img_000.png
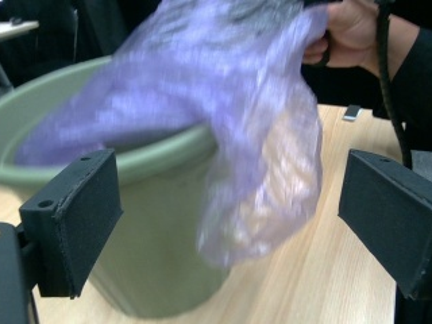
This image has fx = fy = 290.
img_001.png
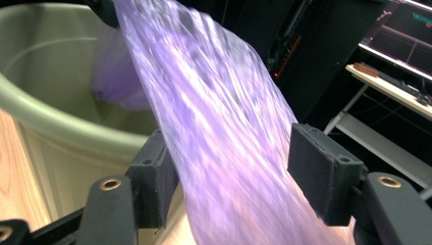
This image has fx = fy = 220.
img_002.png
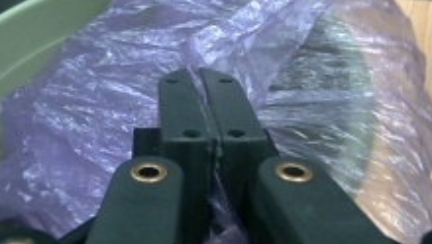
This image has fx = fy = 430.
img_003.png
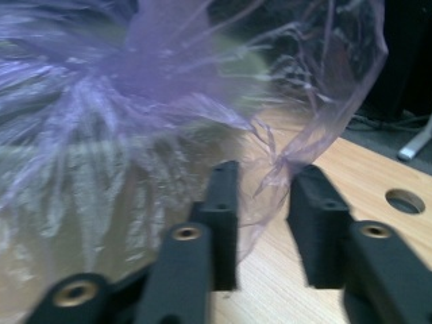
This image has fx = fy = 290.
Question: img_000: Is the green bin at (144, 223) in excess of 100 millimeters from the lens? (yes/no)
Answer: Yes

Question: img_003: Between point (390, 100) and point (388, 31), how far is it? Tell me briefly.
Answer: Just about 366 millimeters.

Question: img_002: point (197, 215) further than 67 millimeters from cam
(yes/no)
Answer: Yes

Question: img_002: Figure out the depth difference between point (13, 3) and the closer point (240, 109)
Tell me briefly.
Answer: Just about 1881 millimeters.

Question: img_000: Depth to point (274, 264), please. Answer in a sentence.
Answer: Point (274, 264) sits about 315 millimeters away.

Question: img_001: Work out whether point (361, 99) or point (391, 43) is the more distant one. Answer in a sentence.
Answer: That's point (361, 99).

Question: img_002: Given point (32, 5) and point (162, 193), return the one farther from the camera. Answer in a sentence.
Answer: Point (32, 5) is more distant.

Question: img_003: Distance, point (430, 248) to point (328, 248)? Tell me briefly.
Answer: About 324 millimeters.

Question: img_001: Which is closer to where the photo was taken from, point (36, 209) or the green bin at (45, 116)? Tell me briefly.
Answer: the green bin at (45, 116)

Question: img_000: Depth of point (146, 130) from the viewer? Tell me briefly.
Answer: Looks like 170 millimeters.

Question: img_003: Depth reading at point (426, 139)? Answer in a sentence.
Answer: It's roughly 1585 millimeters from the lens.

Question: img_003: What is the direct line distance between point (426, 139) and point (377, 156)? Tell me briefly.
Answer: About 1480 millimeters apart.

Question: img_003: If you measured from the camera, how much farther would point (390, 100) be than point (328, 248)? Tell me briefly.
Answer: Approximately 1505 millimeters.

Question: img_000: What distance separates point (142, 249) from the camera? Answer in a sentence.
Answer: It's roughly 202 millimeters from the lens.

